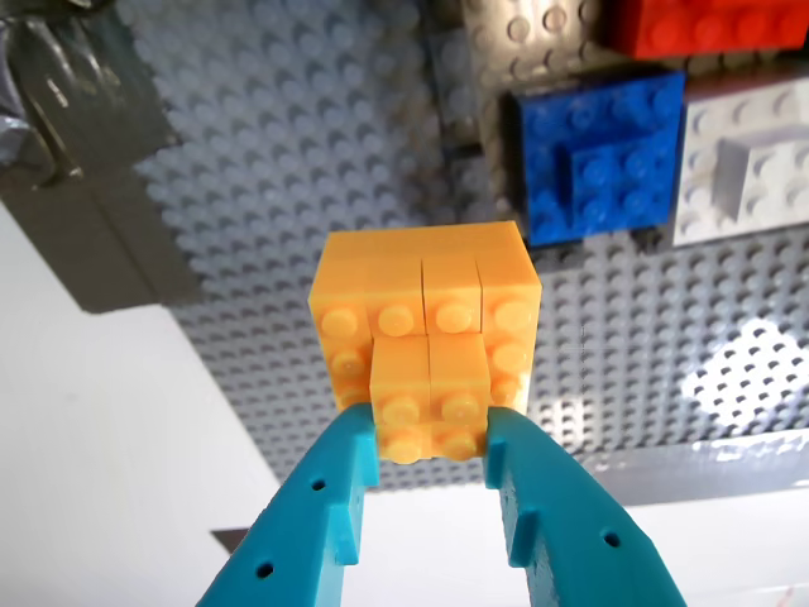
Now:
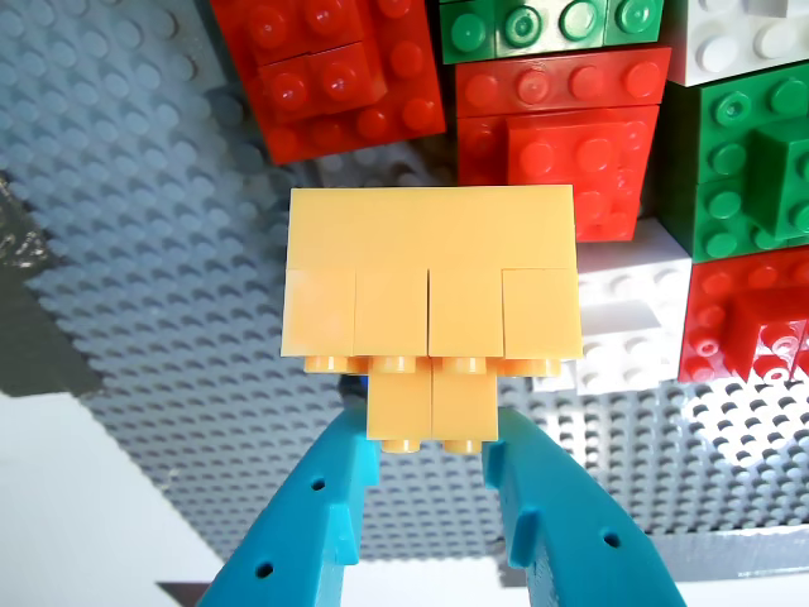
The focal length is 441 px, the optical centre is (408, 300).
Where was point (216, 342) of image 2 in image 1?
[325, 236]
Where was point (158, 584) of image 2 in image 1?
[211, 532]
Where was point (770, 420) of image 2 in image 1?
out of view
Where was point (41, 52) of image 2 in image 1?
out of view
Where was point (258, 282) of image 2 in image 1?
[378, 165]
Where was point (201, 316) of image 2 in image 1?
[314, 206]
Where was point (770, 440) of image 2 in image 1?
out of view
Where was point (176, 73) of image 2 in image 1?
out of view
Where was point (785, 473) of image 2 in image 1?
out of view
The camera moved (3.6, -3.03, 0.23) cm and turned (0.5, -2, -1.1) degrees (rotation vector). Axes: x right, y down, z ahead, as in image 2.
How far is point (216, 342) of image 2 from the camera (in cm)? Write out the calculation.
Same point in image 1: (325, 236)
Lens distortion: small
Corrected for the turn = (325, 236) rotated by (-0.5, 2, 1.1) degrees = (342, 239)
Parallax in x = 342 − 216 = 126 px
Pixels from centre = 342 − 408 = -66 px
Depth = (focal length × move right − pixels from centre × move ahead) ÷ parallax = (441 × 3.6 − (-66) × 0.23) ÷ 126 = (1587.6 − (-15.18)) ÷ 126 = 1602.78 ÷ 126 = 12.7 cm
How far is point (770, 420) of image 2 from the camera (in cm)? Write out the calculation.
Same point in image 1: out of view, so can't triangulate
Depth ≈ 13.0 cm
